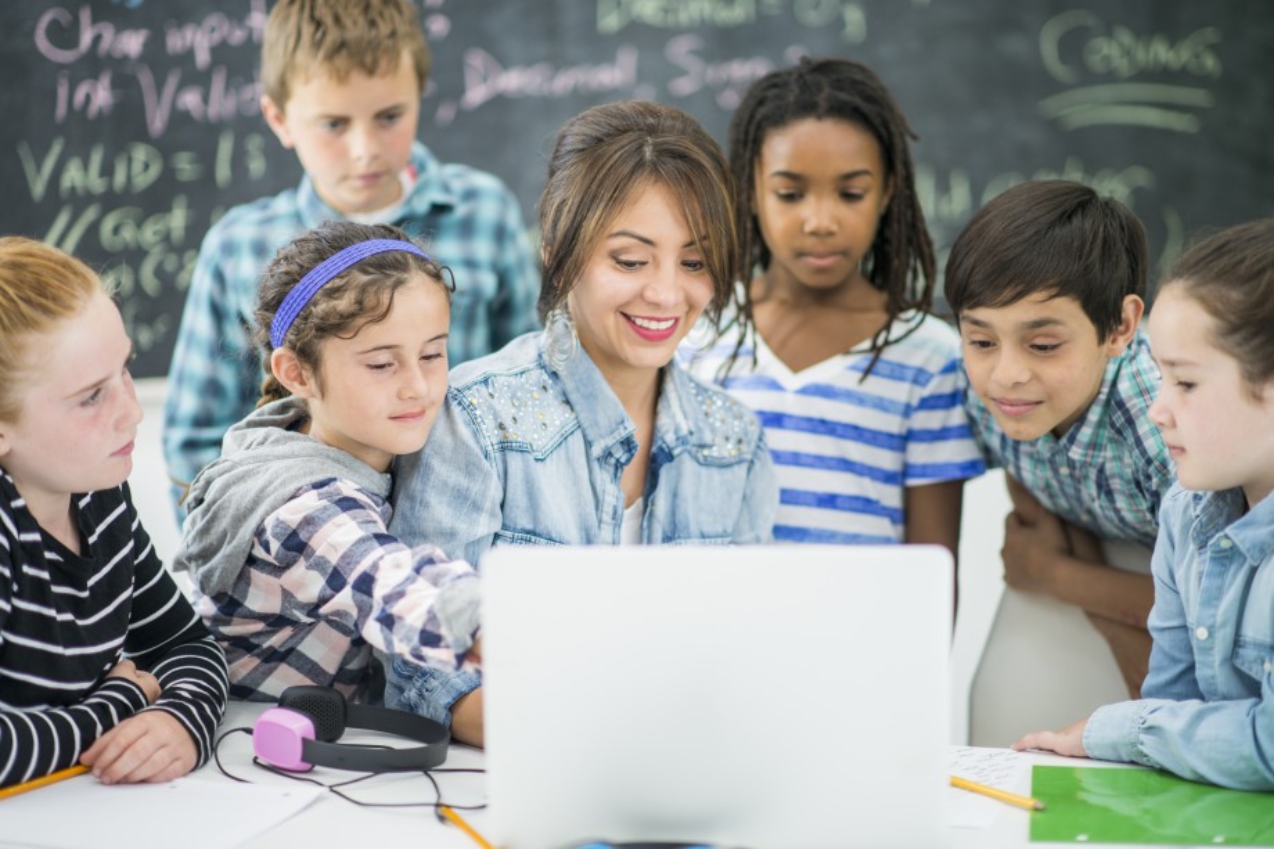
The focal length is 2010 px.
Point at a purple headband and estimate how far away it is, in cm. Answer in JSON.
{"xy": [326, 276], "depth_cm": 174.5}
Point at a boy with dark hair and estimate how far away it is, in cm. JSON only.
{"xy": [1066, 396], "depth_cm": 191.7}
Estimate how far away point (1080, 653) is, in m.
2.099
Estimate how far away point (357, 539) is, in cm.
162.0
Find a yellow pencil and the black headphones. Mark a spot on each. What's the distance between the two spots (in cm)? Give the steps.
Yellow pencil: at (997, 794), depth ≈ 151.1 cm
Black headphones: at (328, 722), depth ≈ 160.8 cm
Difference across the image ≈ 51.9 cm
Depth difference = 160.8 − 151.1 = 9.7 cm
Straight-line distance = √(difference across the image² + depth difference²) = √(51.9² + 9.7²) = 52.8 cm
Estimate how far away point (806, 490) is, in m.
2.116
